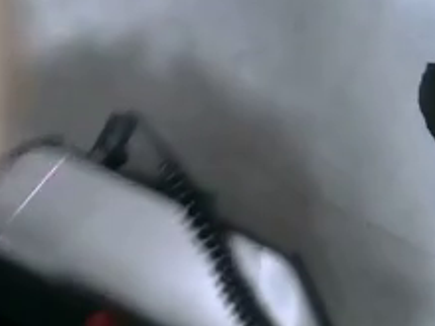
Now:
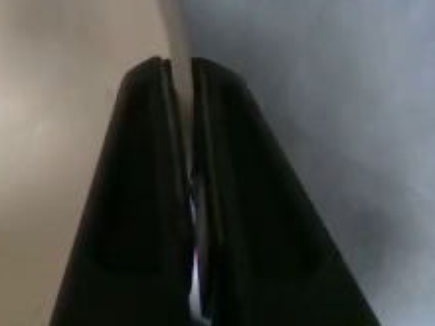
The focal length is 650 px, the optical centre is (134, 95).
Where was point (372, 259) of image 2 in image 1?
[402, 325]
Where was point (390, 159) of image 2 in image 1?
[414, 226]
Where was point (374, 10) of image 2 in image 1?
[389, 87]
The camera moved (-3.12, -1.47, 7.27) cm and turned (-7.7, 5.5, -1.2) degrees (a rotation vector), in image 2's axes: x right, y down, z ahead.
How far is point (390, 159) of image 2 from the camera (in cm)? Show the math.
In image 1: (414, 226)
Lens distortion: small
Without the rotation = (414, 226) rotated by (7.7, -5.5, 1.2) degrees = (337, 139)
Parallax in x = 337 − 390 = -53 px
Pixels from centre = 337 − 134 = 203 px
Depth = (focal length × move right − pixels from centre × move ahead) / parallax = (650 × (-3.12) − 203 × 7.27) / (-53) = (-2028 − 1475.81) / (-53) = -3503.81 / (-53) = 66.1 cm
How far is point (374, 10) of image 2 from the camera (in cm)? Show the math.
In image 1: (389, 87)
Lens distortion: small
Without the rotation = (389, 87) rotated by (7.7, -5.5, 1.2) degrees = (322, 5)
Parallax in x = 322 − 374 = -52 px
Pixels from centre = 322 − 134 = 188 px
Depth = (focal length × move right − pixels from centre × move ahead) / parallax = (650 × (-3.12) − 188 × 7.27) / (-52) = (-2028 − 1366.76) / (-52) = -3394.76 / (-52) = 65.3 cm
